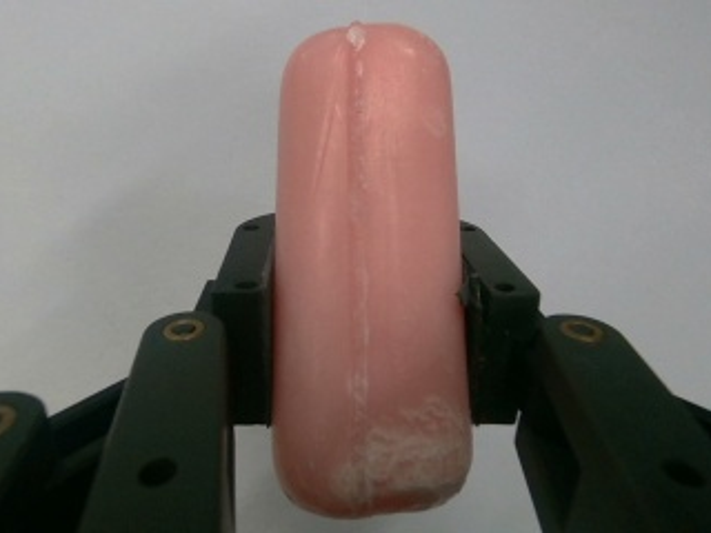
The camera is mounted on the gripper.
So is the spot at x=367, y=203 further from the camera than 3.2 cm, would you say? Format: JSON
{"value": true}
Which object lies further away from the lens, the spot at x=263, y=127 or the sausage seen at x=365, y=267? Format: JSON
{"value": "spot at x=263, y=127"}
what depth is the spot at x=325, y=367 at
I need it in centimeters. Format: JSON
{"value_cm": 6.6}
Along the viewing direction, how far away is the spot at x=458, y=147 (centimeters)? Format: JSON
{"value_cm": 18.9}
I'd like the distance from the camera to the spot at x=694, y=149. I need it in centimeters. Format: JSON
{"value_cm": 20.0}
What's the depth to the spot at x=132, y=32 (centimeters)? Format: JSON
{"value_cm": 18.9}
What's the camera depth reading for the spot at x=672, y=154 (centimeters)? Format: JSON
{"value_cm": 19.9}
